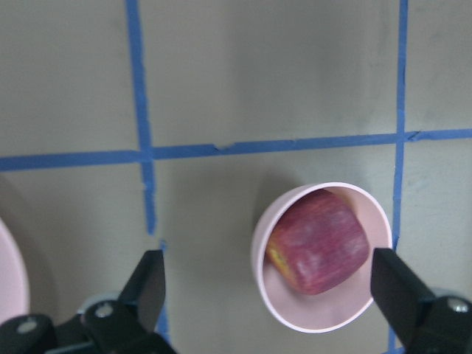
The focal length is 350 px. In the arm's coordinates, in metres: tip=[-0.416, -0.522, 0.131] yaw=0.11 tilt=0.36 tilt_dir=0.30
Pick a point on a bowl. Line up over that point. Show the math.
Bowl: pixel (327, 311)
Spot straight below the gripper: (203, 202)
Error right in the picture ~ 0.094 m
Error up in the picture ~ -0.095 m
Picture right, in the arm's axes = (cos(yaw), sin(yaw)) = (cos(0.11), sin(0.11)) = (0.994, 0.110)
Picture up, in the arm's axes = (-sin(yaw), cos(yaw)) = (-0.110, 0.994)
Move = error right * picture right + error up * picture up = 0.094 * (0.994, 0.110) + (-0.095) * (-0.110, 0.994) = (0.104, -0.084) m
Target = tip + move = (-0.416, -0.522) + (0.104, -0.084) = (-0.312, -0.606) m
Distance to move = sqrt(0.104**2 + (-0.084)**2) = 0.134 m
Lined up before moving (within 0.02 m)? 0.134 >= 0.02, so no
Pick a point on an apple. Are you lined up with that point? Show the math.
Apple: pixel (317, 248)
Spot straight below the gripper: (203, 202)
Error right in the picture ~ 0.067 m
Error up in the picture ~ -0.027 m
Picture right, in the arm's axes = (cos(yaw), sin(yaw)) = (cos(0.11), sin(0.11)) = (0.994, 0.110)
Picture up, in the arm's axes = (-sin(yaw), cos(yaw)) = (-0.110, 0.994)
Move = error right * picture right + error up * picture up = 0.067 * (0.994, 0.110) + (-0.027) * (-0.110, 0.994) = (0.070, -0.019) m
Target = tip + move = (-0.416, -0.522) + (0.070, -0.019) = (-0.346, -0.541) m
Distance to move = sqrt(0.070**2 + (-0.019)**2) = 0.073 m
Lined up (within 0.02 m)? 0.073 >= 0.02, so no
